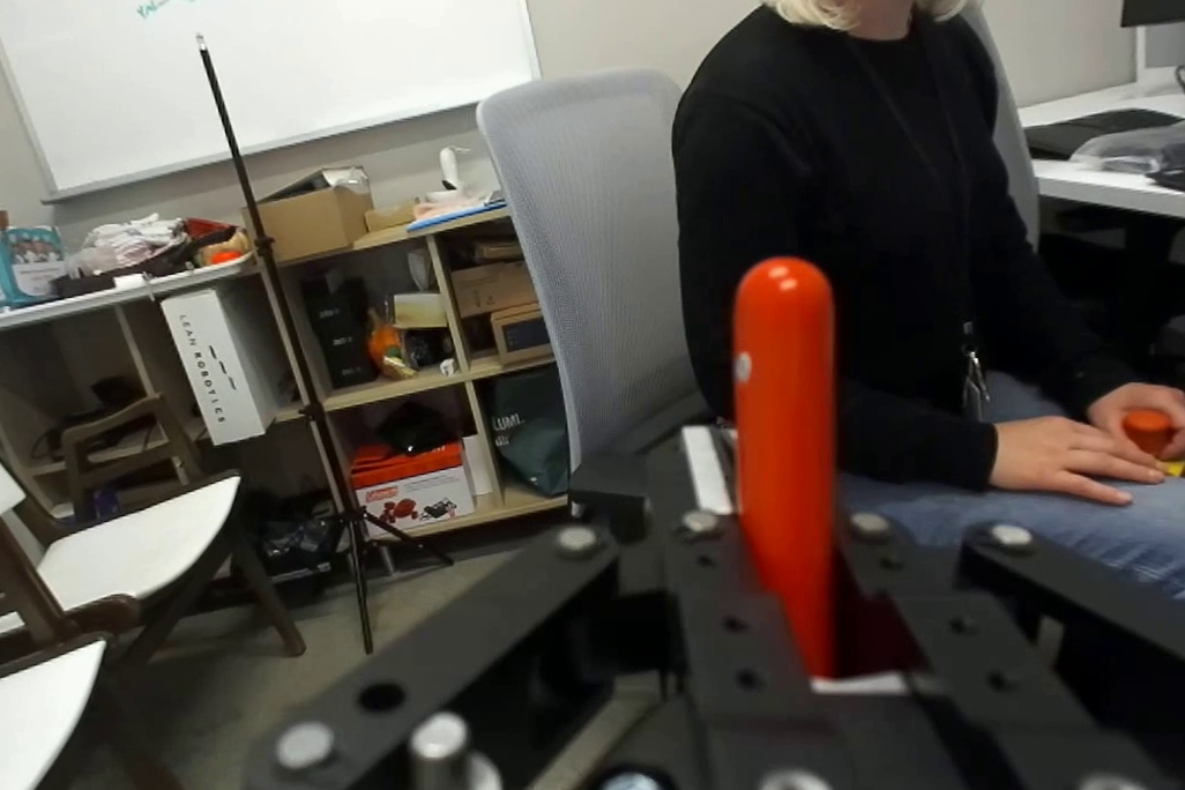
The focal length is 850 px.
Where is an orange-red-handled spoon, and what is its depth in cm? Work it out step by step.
Position in the image: (787, 436)
Endpoints: (737, 468), (835, 468)
Apparent size = 835 - 737 = 98 px
Physical size ≈ 1.4 cm
Depth = focal length · physical size / apparent size = 850 · 1.4 / 98 = 12.1 cm
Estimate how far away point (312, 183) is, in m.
1.839
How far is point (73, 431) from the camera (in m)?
1.849
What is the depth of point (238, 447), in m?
2.266
